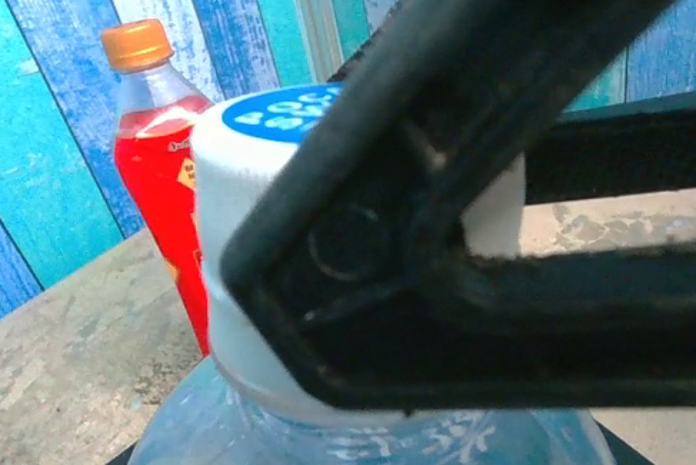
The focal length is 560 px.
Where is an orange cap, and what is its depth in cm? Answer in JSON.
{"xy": [136, 46], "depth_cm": 26.2}
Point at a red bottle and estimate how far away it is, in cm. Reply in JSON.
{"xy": [162, 106], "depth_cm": 27.6}
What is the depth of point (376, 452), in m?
0.060
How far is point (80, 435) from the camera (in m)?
0.349
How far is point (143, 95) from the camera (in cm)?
27.3
